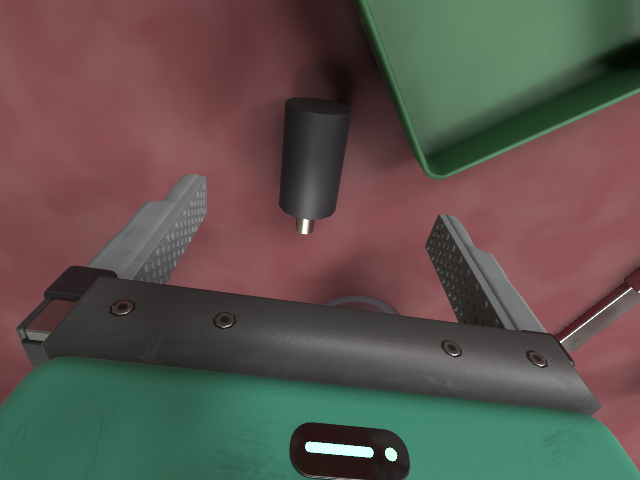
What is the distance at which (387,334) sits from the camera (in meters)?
0.076

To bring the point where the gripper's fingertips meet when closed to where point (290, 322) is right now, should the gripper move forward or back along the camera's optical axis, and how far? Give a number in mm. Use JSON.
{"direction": "back", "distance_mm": 91}

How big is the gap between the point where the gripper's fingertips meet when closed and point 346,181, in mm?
65

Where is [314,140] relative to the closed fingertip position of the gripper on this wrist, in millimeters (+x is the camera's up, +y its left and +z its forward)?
(37, 4, 6)

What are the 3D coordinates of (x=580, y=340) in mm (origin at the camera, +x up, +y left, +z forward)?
(-89, -230, 296)

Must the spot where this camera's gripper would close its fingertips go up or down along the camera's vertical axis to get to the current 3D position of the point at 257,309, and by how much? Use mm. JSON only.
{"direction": "down", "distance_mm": 29}

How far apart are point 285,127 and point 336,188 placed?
4.5cm

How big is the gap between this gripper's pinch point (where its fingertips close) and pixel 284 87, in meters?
0.080

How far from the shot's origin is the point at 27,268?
26.4cm

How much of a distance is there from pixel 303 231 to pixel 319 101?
0.078m

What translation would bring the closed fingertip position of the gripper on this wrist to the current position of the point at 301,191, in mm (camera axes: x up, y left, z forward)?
(14, 12, 23)

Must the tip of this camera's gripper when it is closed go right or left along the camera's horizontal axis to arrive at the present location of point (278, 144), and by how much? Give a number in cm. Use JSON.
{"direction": "left", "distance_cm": 2.7}

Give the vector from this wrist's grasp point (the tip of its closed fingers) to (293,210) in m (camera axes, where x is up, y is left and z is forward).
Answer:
(0.004, 0.017, 0.031)

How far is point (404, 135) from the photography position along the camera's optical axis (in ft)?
0.671

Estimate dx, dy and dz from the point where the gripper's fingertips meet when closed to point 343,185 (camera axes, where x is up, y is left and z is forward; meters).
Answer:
(0.023, -0.014, 0.059)

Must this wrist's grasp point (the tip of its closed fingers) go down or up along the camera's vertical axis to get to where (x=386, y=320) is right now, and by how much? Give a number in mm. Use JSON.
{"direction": "down", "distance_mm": 32}

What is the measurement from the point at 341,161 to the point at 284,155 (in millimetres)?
32

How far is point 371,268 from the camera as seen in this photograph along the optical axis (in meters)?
0.262

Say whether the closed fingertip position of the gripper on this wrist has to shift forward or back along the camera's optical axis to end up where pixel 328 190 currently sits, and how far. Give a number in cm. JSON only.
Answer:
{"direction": "forward", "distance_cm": 2.6}

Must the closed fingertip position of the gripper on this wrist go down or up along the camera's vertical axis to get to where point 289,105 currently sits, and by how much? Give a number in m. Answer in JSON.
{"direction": "up", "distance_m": 0.055}
